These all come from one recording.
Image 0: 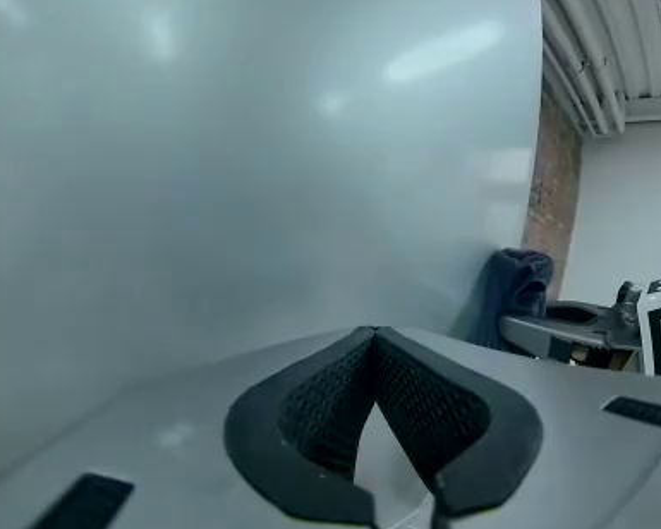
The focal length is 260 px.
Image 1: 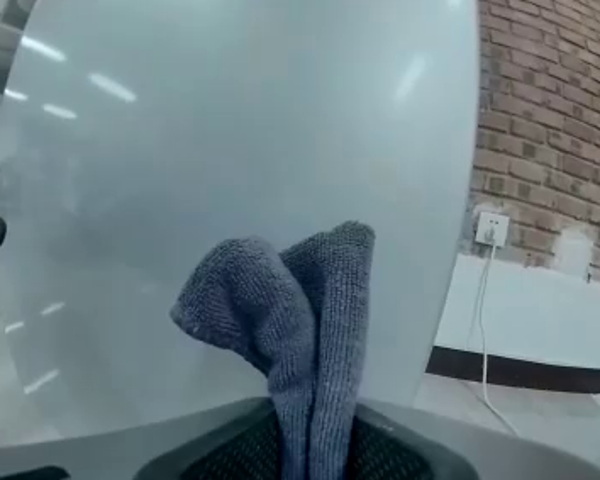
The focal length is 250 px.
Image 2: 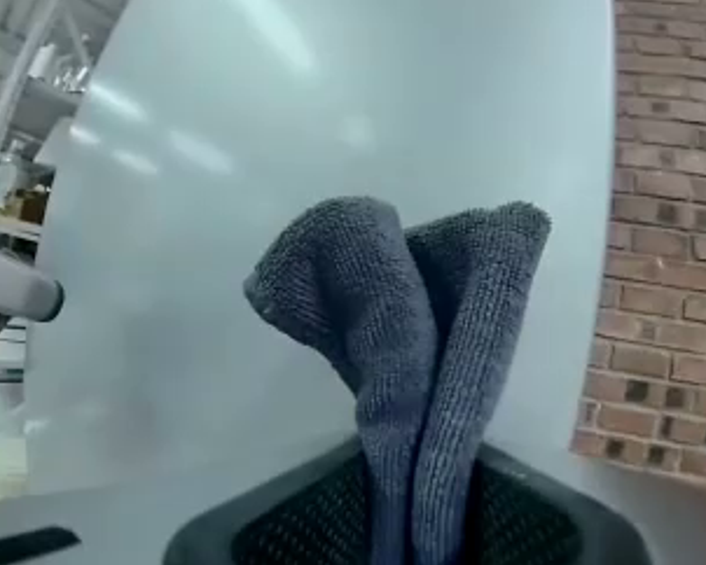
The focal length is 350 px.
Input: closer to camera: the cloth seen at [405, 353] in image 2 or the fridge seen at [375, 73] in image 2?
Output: That's the cloth.
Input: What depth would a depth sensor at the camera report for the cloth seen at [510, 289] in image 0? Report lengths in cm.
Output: Looks like 20.6 centimeters.
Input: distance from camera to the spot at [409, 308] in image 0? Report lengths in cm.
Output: The depth is 18.4 centimeters.
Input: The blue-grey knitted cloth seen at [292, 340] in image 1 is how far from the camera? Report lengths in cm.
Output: Roughly 8.0 centimeters from the viewpoint.
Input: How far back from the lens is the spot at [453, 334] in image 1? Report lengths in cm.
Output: Somewhere near 60.2 centimeters.
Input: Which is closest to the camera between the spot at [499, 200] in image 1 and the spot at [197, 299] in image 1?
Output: The nearer one is the spot at [197, 299] in image 1.
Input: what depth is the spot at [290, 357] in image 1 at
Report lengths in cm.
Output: Estimated at 7.8 centimeters.
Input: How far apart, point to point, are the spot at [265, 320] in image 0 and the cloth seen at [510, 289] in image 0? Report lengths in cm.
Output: Around 20.6 centimeters, point to point.
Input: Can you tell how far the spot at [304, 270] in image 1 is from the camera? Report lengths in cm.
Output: Maybe 9.4 centimeters.
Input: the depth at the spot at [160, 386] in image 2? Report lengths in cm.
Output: It's 19.0 centimeters away.
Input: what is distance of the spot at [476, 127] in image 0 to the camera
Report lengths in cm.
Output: It's about 17.1 centimeters away.
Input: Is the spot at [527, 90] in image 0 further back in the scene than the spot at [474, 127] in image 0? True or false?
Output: True
